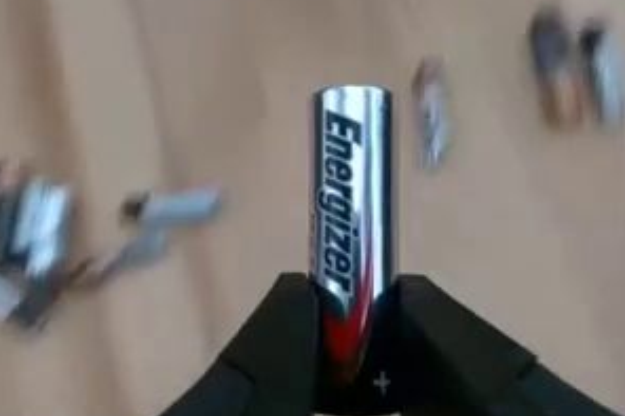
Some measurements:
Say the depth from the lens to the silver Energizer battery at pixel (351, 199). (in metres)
0.100
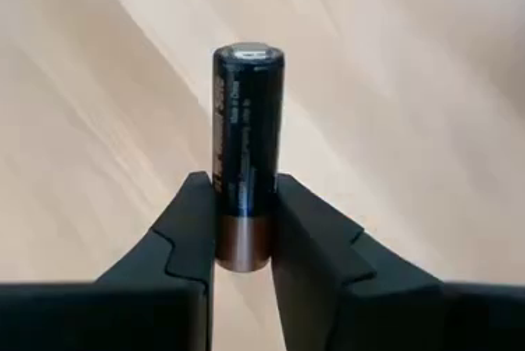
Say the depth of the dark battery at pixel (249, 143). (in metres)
0.086
